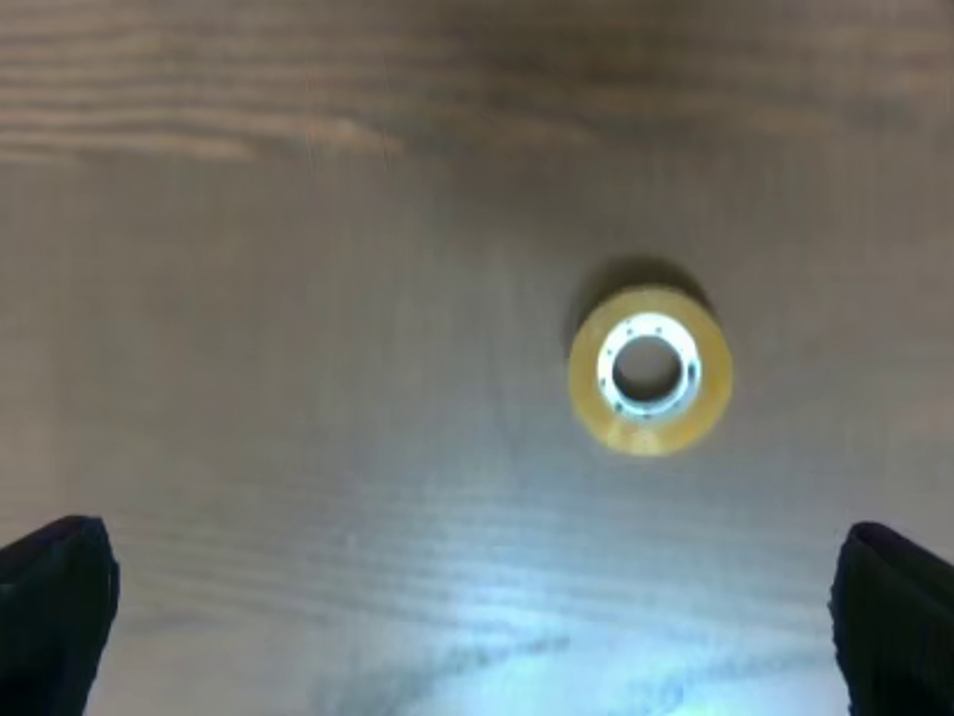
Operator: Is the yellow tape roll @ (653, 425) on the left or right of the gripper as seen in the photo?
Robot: right
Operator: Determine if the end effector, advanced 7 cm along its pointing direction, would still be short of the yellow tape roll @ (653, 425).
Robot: yes
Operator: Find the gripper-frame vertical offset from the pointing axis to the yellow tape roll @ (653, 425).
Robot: 8.2 cm down
